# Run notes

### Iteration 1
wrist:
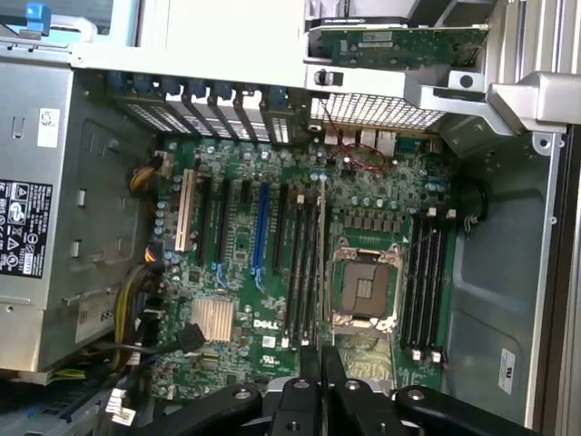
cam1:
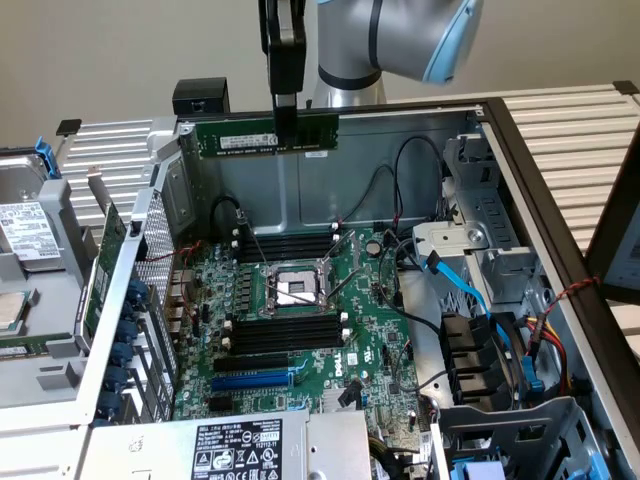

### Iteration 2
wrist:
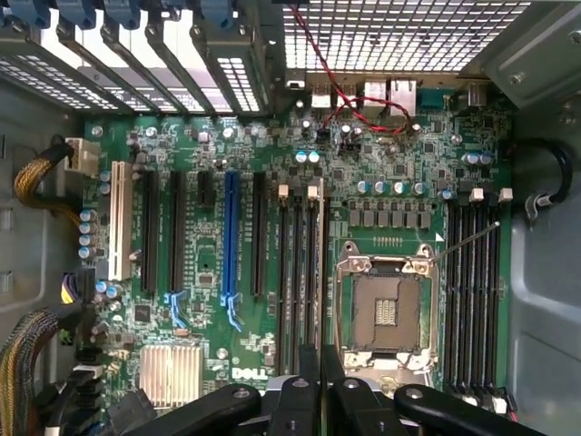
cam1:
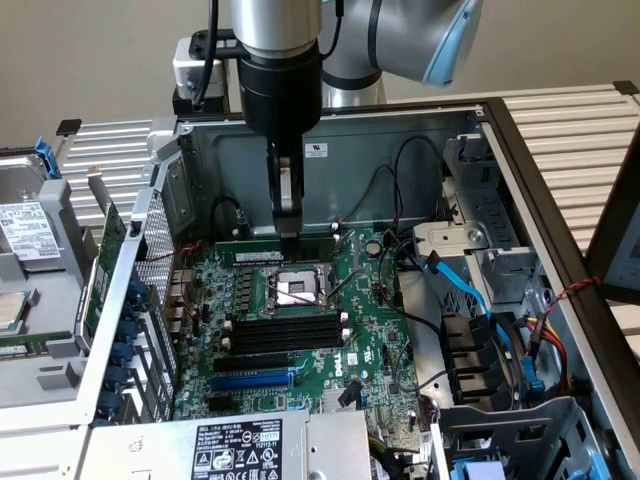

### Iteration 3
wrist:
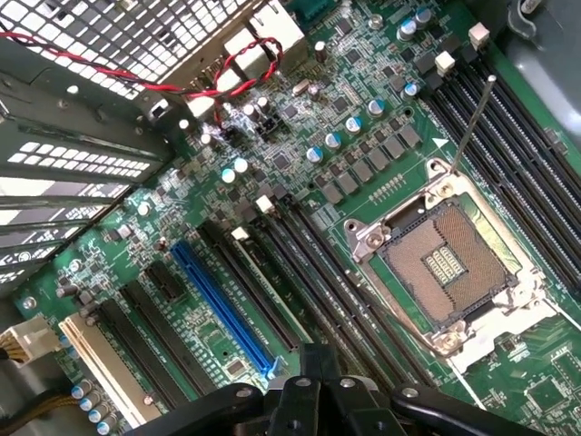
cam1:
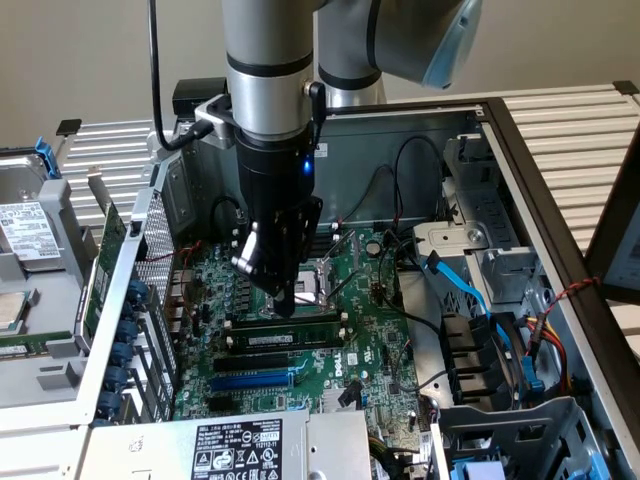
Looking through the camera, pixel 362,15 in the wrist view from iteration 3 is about 20 cm away.
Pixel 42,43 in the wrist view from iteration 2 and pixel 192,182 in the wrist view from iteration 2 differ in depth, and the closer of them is pixel 42,43 in the wrist view from iteration 2.
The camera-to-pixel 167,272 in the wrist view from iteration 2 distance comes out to 27 cm.
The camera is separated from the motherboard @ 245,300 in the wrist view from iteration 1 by 38 cm.
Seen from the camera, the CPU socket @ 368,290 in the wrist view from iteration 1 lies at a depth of 38 cm.
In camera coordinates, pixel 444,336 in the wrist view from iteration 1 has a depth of 38 cm.
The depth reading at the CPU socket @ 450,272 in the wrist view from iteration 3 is 20 cm.
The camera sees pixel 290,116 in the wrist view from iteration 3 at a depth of 20 cm.
